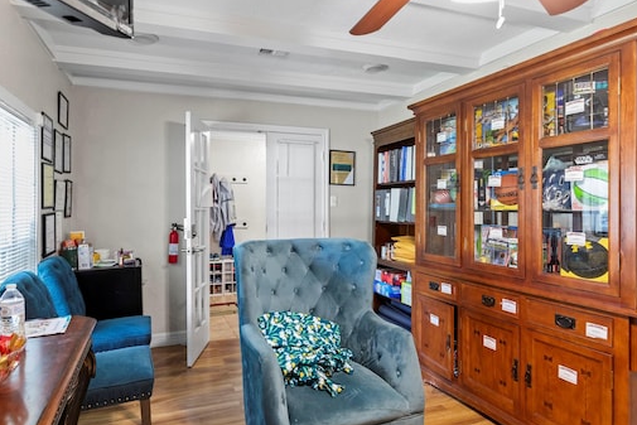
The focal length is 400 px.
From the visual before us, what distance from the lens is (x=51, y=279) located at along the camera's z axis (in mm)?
2216

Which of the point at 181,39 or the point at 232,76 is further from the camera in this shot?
the point at 232,76

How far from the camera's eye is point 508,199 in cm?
236

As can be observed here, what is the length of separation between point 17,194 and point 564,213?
9.71ft

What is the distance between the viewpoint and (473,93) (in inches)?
100

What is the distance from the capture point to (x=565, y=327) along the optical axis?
6.57 ft

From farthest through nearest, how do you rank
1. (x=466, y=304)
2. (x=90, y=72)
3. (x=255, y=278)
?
(x=90, y=72) > (x=466, y=304) > (x=255, y=278)

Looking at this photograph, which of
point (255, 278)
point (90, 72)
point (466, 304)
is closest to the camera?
point (255, 278)

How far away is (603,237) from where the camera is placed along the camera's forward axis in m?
1.92

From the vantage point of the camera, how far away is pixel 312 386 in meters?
1.79

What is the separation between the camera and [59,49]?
2.73 metres

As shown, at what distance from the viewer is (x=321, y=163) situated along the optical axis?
13.9 ft

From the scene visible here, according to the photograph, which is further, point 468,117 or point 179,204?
point 179,204

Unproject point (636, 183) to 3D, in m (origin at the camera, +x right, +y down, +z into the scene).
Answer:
(1.33, -0.12, 1.75)

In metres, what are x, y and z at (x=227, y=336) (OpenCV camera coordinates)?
(-0.90, 1.22, 3.92)

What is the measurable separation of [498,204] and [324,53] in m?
1.49

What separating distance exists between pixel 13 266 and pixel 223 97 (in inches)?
89.9

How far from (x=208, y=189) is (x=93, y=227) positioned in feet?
3.36

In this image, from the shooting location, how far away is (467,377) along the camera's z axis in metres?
2.58

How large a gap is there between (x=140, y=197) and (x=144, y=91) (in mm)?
949

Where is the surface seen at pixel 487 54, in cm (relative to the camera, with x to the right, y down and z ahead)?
(123, -116, 301)

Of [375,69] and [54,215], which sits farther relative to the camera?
[375,69]

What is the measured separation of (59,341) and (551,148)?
2.36 m
